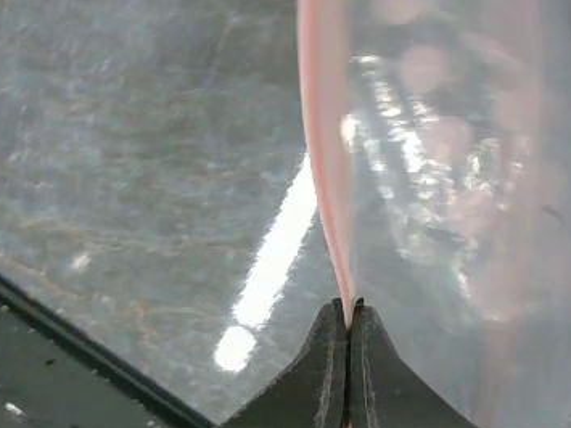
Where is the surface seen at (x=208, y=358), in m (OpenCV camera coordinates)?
(-0.051, 0.097, 0.431)

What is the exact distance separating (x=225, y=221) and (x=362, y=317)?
29.9 centimetres

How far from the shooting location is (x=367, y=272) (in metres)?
0.39

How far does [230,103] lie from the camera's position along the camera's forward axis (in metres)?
0.42

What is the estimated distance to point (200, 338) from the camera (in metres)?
0.43

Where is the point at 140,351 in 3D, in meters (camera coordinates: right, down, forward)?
(-0.100, 0.097, 0.452)

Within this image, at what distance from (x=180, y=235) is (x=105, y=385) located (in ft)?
0.41

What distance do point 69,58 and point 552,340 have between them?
0.38 meters

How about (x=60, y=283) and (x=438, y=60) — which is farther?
(x=60, y=283)

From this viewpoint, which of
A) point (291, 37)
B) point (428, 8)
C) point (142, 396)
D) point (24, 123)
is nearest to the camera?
point (428, 8)

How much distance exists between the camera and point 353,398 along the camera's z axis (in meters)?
0.09

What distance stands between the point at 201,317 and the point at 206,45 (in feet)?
0.60

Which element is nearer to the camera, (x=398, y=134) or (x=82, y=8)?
(x=398, y=134)

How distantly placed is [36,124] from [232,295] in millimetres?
198

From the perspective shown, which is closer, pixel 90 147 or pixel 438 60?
pixel 438 60

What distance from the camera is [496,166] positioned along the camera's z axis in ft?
1.17

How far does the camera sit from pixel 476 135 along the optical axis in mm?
361

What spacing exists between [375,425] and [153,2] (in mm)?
415

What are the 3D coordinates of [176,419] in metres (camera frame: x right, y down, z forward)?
(-0.075, 0.142, 0.442)

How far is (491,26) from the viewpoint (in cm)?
35.6

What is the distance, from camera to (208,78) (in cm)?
42.8

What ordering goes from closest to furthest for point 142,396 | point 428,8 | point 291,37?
1. point 428,8
2. point 291,37
3. point 142,396

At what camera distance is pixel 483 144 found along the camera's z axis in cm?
35.9
